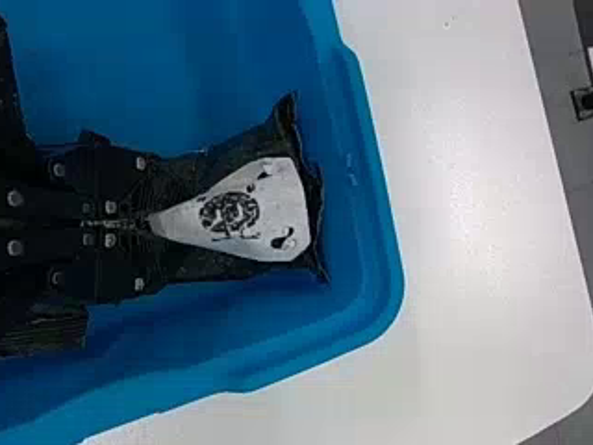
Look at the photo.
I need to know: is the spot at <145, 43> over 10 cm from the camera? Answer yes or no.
Yes.
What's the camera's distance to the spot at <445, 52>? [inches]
About 10.3 in from the camera.
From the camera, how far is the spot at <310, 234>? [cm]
I'd say 18.4 cm.
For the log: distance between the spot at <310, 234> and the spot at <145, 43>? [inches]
My estimate is 5.3 in.
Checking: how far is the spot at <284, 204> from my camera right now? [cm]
Estimated at 18.0 cm.
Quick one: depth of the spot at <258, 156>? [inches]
Somewhere near 7.1 in.
